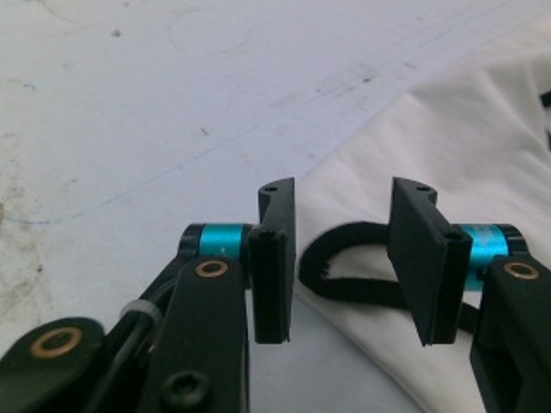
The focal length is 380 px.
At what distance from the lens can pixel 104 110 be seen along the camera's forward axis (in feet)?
0.628

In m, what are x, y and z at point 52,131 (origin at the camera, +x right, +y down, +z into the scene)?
(-0.103, -0.035, 0.183)

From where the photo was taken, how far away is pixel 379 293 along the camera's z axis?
0.131 meters

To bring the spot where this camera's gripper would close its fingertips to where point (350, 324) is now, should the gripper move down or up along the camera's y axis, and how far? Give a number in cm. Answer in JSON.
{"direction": "down", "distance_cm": 3.9}

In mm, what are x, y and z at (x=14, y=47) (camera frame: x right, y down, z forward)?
(-144, -88, 221)

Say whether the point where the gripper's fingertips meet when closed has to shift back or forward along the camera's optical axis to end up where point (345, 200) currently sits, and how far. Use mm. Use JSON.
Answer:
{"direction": "forward", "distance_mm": 46}

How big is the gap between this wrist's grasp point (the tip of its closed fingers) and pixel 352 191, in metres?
0.052

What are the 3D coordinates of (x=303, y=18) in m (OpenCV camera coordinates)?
(0.019, -0.123, 0.243)

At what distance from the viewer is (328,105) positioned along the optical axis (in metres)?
0.195

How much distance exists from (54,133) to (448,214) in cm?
18.2

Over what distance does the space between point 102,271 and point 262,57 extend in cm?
14.5

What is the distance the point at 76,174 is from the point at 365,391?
0.474 feet

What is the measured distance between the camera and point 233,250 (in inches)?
3.32

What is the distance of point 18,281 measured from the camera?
0.461 feet

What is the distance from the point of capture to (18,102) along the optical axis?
0.195m

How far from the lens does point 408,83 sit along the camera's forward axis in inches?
8.09

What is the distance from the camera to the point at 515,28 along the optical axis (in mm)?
239

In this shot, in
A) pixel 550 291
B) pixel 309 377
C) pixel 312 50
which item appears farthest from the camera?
pixel 312 50

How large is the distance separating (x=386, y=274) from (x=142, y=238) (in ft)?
0.307

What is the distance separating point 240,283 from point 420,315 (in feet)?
0.145

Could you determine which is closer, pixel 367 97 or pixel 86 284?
pixel 86 284

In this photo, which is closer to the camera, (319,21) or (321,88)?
(321,88)

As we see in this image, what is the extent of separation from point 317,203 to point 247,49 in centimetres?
11.9

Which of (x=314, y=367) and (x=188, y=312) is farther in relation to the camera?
(x=314, y=367)

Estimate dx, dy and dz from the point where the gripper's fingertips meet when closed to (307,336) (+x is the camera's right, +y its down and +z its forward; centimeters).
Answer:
(-0.9, 4.2, 1.7)

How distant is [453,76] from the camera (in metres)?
0.195

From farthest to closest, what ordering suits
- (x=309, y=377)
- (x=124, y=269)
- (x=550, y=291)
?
(x=124, y=269)
(x=309, y=377)
(x=550, y=291)
